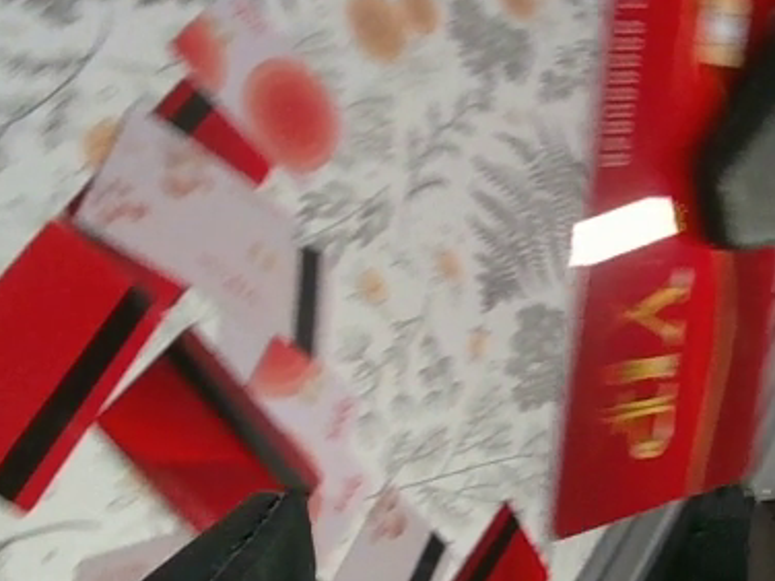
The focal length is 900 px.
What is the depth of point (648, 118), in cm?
12.6
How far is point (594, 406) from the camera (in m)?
0.128
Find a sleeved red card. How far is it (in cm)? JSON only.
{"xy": [184, 425], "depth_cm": 33.0}
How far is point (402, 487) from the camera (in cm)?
41.0
